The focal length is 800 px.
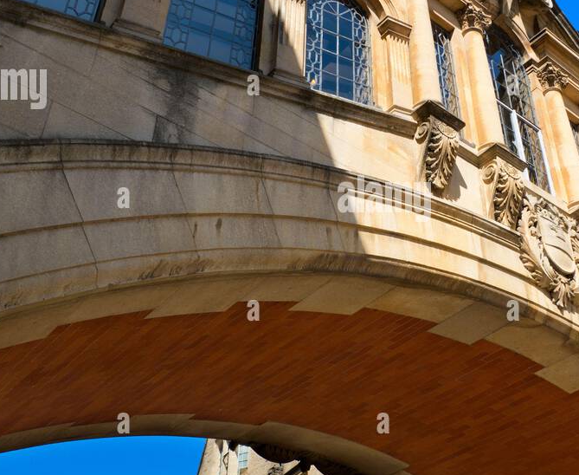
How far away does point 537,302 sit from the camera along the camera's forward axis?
23.2ft

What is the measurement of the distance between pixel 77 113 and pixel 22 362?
1722mm

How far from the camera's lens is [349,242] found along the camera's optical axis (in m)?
5.90

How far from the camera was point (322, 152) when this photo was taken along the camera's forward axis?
6.26 m

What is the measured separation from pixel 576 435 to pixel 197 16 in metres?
5.85

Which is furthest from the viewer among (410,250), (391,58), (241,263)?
(391,58)

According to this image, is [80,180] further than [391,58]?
No

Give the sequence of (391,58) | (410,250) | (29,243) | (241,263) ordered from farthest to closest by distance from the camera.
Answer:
(391,58)
(410,250)
(241,263)
(29,243)

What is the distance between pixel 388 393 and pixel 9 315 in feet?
14.5

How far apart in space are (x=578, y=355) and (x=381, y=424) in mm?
2175

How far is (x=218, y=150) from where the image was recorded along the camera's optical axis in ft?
17.6

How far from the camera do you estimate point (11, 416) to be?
639 centimetres

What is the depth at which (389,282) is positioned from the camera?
6297 mm

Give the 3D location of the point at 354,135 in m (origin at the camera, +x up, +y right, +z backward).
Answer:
(0.84, 0.54, -6.61)

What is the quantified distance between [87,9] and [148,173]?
5.78 ft

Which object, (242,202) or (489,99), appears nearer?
(242,202)

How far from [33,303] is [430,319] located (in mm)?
3643

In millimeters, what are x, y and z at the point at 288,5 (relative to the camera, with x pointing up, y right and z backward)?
(2026, 1, -7059)

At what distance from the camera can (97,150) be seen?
484 cm

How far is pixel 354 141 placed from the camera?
21.6ft

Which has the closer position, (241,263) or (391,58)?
(241,263)

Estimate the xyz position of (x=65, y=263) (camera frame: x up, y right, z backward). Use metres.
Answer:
(-0.14, -1.19, -4.49)

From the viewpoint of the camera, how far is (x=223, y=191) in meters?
5.31
